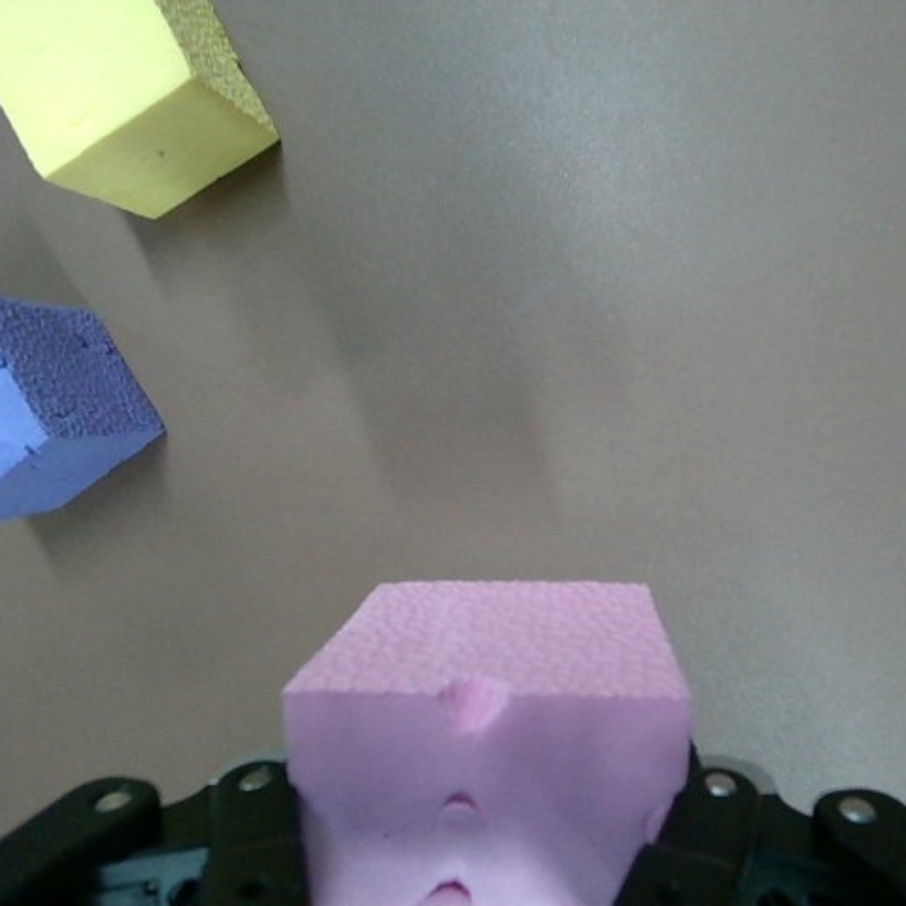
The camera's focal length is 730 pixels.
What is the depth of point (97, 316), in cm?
29.8
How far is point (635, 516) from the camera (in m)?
0.287
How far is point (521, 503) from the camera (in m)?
0.290
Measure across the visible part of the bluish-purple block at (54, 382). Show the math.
Physical size ≈ 8.4 cm
Endpoints: (54, 306), (54, 510)
Apparent size = 510 − 306 = 204 px
